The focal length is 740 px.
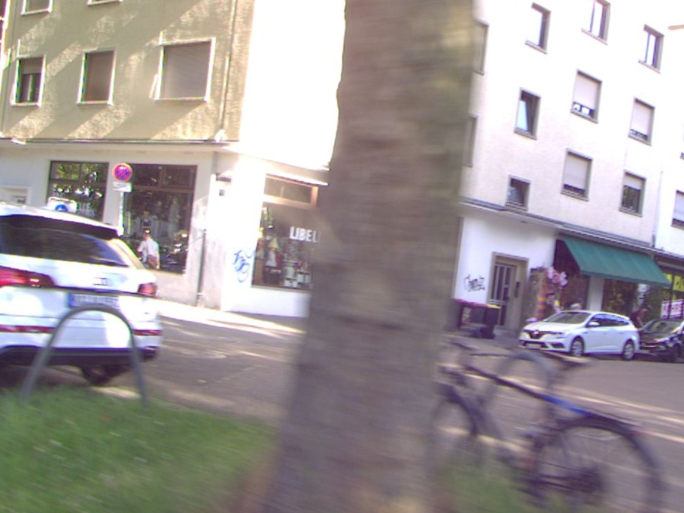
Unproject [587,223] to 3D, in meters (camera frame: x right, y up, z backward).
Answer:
(9.32, 1.24, -27.33)

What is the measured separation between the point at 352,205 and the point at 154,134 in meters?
19.5

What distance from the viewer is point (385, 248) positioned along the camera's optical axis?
2.96 m

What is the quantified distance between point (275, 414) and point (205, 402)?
0.74 m

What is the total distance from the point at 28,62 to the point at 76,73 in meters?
2.86

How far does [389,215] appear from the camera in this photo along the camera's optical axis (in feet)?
9.74

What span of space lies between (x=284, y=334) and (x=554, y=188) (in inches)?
532

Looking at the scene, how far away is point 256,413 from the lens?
289 inches

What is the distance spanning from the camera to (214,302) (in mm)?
19551

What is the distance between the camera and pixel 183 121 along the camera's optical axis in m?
20.9

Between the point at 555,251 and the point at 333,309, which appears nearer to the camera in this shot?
the point at 333,309

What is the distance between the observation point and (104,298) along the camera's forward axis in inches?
271

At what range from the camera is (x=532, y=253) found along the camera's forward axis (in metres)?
25.7

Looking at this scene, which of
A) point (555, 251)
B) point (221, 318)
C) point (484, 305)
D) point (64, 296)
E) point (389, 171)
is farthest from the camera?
point (555, 251)

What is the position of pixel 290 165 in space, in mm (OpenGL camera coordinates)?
(-1273, 2245, -19964)

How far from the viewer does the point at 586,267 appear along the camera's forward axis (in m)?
25.6

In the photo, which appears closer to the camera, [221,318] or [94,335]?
[94,335]

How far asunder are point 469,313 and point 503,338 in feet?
9.56

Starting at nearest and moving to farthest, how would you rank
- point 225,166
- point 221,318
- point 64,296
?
point 64,296, point 221,318, point 225,166

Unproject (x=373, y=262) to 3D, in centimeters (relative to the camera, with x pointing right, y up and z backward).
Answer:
(13, -2, -297)

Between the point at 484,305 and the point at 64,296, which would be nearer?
the point at 64,296

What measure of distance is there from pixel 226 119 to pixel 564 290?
1412 centimetres

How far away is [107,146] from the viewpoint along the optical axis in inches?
863
